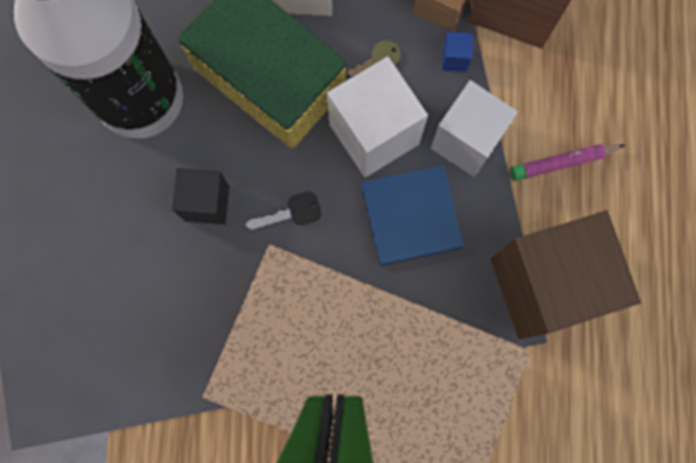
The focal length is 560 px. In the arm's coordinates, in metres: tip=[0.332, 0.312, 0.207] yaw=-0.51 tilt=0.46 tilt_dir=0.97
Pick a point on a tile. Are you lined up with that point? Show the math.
Tile: at (411, 214)
Going straight down, the gripper lands at: (344, 384)
Error right in the picture ≈ 0.051 m
Error up in the picture ≈ 0.125 m
Picture right, in the arm's axes = (cos(yaw), sin(yaw)) = (cos(-0.51), sin(-0.51)) = (0.873, -0.488)
Picture up, in the arm's axes = (-sin(yaw), cos(yaw)) = (0.488, 0.873)
Move = error right × picture right + error up × picture up = 0.051 × (0.873, -0.488) + 0.125 × (0.488, 0.873) = (0.106, 0.084) m
Goal = tip + move = (0.332, 0.312) + (0.106, 0.084) = (0.438, 0.396) m
Distance to move = √(0.106² + 0.084²) = 0.135 m
Lined up (within 0.02 m)? 0.135 ≥ 0.02, so no
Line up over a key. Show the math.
Key: at (295, 211)
Going straight down, the gripper lands at: (344, 384)
Error right in the picture ≈ -0.037 m
Error up in the picture ≈ 0.127 m
Picture right, in the arm's axes = (cos(yaw), sin(yaw)) = (cos(-0.51), sin(-0.51)) = (0.873, -0.488)
Picture up, in the arm's axes = (-sin(yaw), cos(yaw)) = (0.488, 0.873)
Move = error right × picture right + error up × picture up = -0.037 × (0.873, -0.488) + 0.127 × (0.488, 0.873) = (0.030, 0.129) m
Goal = tip + move = (0.332, 0.312) + (0.030, 0.129) = (0.362, 0.441) m
Distance to move = √(0.030² + 0.129²) = 0.132 m
Lined up before the move (within 0.02 m)? 0.132 ≥ 0.02, so no
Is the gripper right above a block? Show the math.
Block: at (200, 195)
Going straight down, the gripper lands at: (344, 384)
Error right in the picture ≈ -0.099 m
Error up in the picture ≈ 0.130 m
Picture right, in the arm's axes = (cos(yaw), sin(yaw)) = (cos(-0.51), sin(-0.51)) = (0.873, -0.488)
Picture up, in the arm's axes = (-sin(yaw), cos(yaw)) = (0.488, 0.873)
Move = error right × picture right + error up × picture up = -0.099 × (0.873, -0.488) + 0.130 × (0.488, 0.873) = (-0.023, 0.162) m
Goal = tip + move = (0.332, 0.312) + (-0.023, 0.162) = (0.309, 0.474) m
Distance to move = √((-0.023)² + 0.162²) = 0.164 m
Lined up (within 0.02 m)? 0.164 ≥ 0.02, so no
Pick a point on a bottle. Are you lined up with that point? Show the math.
Bottle: at (91, 35)
Going straight down, the gripper lands at: (344, 384)
Error right in the picture ≈ -0.140 m
Error up in the picture ≈ 0.197 m
Picture right, in the arm's axes = (cos(yaw), sin(yaw)) = (cos(-0.51), sin(-0.51)) = (0.873, -0.488)
Picture up, in the arm's axes = (-sin(yaw), cos(yaw)) = (0.488, 0.873)
Move = error right × picture right + error up × picture up = -0.140 × (0.873, -0.488) + 0.197 × (0.488, 0.873) = (-0.026, 0.240) m
Goal = tip + move = (0.332, 0.312) + (-0.026, 0.240) = (0.306, 0.552) m
Distance to move = √((-0.026)² + 0.240²) = 0.241 m
Lined up (within 0.02 m)? 0.241 ≥ 0.02, so no
